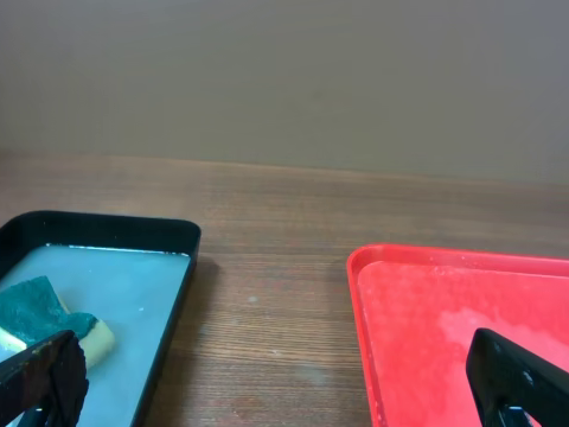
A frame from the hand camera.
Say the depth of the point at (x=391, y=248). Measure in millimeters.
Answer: 409 mm
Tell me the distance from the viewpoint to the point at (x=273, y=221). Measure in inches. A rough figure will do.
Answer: 19 in
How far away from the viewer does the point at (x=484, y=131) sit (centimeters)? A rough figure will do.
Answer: 58 cm
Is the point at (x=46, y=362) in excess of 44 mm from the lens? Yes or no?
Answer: yes
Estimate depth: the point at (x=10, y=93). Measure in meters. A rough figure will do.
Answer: 0.56 m
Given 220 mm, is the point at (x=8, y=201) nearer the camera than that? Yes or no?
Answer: no
